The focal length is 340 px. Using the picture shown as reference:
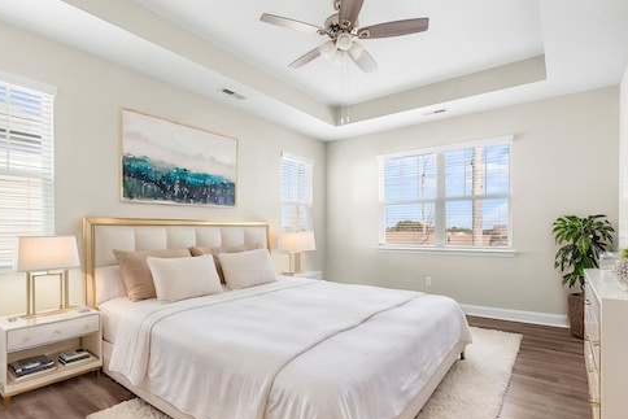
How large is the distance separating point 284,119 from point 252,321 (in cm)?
335

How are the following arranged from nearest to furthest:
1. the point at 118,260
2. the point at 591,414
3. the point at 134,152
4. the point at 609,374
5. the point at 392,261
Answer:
the point at 609,374 → the point at 591,414 → the point at 118,260 → the point at 134,152 → the point at 392,261

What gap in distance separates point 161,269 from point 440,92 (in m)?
3.71

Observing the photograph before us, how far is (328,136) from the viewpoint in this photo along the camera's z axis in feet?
18.6

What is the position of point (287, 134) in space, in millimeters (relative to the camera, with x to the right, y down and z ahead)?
(-402, -1122, 5242)

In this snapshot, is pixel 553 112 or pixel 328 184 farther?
pixel 328 184

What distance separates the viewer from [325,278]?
19.4ft

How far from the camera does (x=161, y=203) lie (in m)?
3.60

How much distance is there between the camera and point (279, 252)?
4976 mm

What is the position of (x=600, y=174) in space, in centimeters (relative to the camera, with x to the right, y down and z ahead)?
(318, -38, 378)

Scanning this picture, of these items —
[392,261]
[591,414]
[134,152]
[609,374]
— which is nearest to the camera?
[609,374]

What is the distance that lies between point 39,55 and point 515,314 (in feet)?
18.2

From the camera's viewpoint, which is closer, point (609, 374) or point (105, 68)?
point (609, 374)

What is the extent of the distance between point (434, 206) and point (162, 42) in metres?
3.83

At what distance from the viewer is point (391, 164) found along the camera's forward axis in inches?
211

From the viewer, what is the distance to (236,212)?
14.5ft

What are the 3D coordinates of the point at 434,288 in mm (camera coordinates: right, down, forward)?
(1726, 1148, 4774)

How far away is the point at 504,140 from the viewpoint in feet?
14.3

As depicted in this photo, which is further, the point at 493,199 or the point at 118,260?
the point at 493,199

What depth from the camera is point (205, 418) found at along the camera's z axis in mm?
1620

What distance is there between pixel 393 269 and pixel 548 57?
10.4 feet

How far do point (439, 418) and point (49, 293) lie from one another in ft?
10.2

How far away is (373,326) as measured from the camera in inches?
80.2
